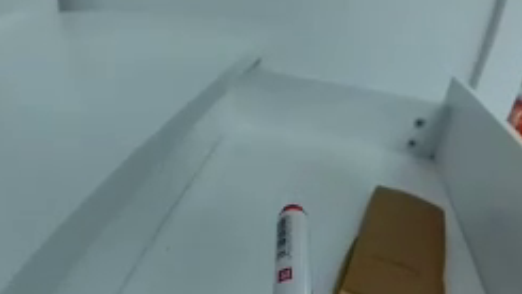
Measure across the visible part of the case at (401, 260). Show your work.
Physical span ~ 7.9 cm
Edges: (352, 241), (445, 278)
Apparent span = sqrt((445 - 352)**2 + (278 - 241)**2) = 100 px
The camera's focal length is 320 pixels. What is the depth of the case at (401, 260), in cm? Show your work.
Distance = focal length * physical span / apparent span = 320 * 7.9 / 100 = 25.3 cm
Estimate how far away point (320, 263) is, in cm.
24.9
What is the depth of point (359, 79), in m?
0.59
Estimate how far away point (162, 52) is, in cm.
25.7
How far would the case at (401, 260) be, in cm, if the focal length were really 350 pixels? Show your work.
Distance = focal length * physical span / apparent span = 350 * 7.9 / 100 = 27.6 cm
